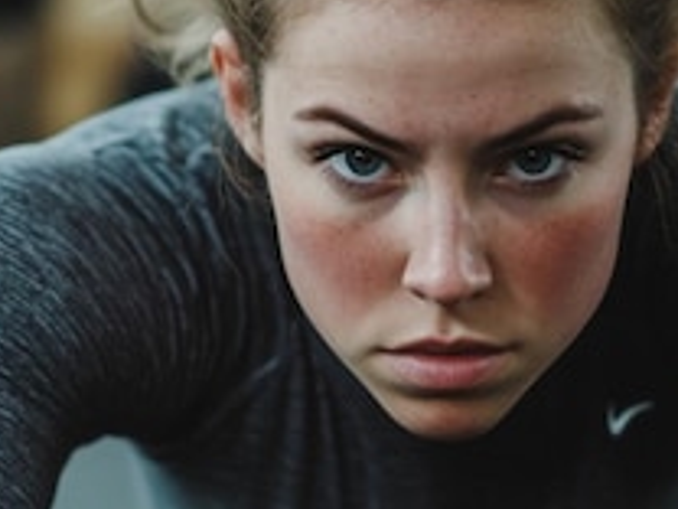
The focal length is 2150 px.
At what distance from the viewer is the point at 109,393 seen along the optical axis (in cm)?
89

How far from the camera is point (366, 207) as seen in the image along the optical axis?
777 millimetres

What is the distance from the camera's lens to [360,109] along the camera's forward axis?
2.49ft

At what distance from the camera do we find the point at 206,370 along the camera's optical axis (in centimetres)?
94

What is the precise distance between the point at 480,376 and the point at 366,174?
0.09 m

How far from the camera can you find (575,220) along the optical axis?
30.8 inches

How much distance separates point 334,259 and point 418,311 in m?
0.04

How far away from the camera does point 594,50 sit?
2.59 ft

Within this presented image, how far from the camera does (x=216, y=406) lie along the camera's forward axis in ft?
3.15

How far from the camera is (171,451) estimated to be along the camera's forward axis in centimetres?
100

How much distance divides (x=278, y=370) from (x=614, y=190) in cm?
20

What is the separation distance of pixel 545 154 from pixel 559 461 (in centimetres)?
24

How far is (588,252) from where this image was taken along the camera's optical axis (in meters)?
0.80

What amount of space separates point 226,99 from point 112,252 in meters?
0.08

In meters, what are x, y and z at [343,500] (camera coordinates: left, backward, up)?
(0.00, -0.98, -0.11)

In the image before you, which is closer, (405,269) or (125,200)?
(405,269)

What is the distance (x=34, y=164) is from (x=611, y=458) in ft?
0.97

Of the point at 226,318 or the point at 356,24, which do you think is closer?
the point at 356,24

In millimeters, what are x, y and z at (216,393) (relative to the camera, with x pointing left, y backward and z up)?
(54, -956, -62)

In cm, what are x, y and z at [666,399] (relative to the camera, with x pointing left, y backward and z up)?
(-15, -98, -7)
